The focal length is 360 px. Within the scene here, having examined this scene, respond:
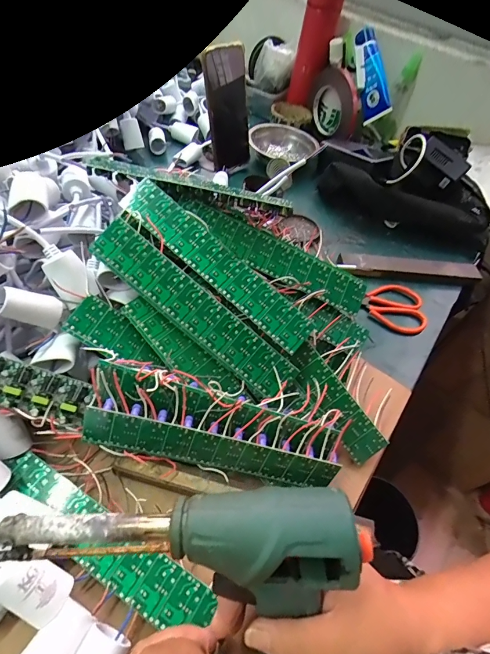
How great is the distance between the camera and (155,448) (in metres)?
0.29

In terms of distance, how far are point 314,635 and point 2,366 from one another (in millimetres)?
274

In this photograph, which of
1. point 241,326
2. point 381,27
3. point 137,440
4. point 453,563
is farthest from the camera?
point 453,563

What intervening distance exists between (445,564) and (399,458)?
28.2 cm

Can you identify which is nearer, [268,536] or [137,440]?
[268,536]

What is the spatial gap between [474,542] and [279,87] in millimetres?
1222

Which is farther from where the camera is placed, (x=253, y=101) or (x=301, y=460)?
(x=253, y=101)

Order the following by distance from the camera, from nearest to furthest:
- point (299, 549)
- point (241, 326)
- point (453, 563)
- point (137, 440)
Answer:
point (299, 549) → point (137, 440) → point (241, 326) → point (453, 563)

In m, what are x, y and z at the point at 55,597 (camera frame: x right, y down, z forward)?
(-0.118, 0.169, 0.225)

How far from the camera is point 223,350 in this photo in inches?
12.32

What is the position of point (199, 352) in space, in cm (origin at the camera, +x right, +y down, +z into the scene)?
(-4.1, 2.2, 32.1)

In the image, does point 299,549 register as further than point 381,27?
No

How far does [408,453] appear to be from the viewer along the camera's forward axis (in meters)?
1.06

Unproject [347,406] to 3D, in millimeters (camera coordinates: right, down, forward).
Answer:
(95, 74, 336)

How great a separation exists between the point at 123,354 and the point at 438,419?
3.036ft

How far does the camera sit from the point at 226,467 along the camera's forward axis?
29.8cm

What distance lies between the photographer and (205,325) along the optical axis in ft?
1.02

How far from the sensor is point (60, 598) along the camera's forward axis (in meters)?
0.23

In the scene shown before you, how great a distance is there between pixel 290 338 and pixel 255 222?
0.14 meters

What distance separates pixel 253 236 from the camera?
354 millimetres

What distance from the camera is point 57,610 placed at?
0.22m

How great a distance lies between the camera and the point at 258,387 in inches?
12.33

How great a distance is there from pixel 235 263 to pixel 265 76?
58.8cm
